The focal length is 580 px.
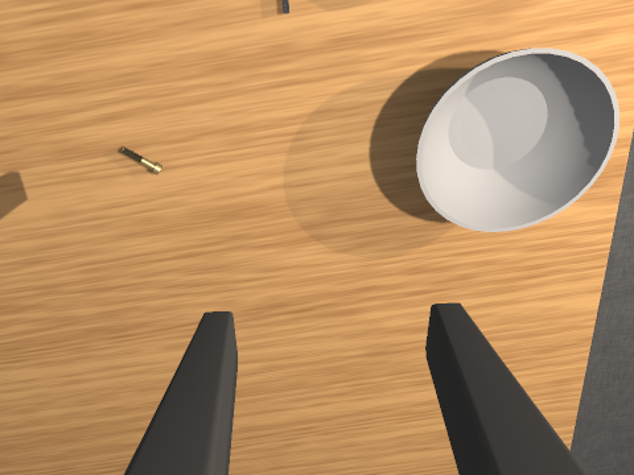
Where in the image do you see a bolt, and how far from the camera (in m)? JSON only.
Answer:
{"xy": [143, 161], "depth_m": 0.380}

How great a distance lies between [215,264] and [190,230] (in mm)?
36

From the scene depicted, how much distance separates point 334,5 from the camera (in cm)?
33.9

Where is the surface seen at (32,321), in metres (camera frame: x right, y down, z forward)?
(-0.228, 0.067, 0.459)

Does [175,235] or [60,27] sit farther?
[175,235]

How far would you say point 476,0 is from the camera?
1.129 feet

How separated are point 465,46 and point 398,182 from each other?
10.0cm

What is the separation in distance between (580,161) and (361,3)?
17.6cm

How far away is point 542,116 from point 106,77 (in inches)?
11.04

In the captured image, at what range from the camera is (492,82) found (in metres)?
0.370

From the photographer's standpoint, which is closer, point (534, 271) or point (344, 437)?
point (534, 271)

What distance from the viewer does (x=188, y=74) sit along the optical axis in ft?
1.165

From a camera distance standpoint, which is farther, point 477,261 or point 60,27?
point 477,261

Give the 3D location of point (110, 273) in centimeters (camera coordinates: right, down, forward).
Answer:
(-15.8, 2.8, 43.8)

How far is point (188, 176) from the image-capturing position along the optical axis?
1.297ft

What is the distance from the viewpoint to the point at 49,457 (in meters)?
0.560

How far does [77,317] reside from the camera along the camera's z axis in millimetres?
460

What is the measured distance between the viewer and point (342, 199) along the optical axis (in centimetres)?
41.6

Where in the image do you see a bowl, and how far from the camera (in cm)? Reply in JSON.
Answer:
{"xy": [517, 139], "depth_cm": 39.5}
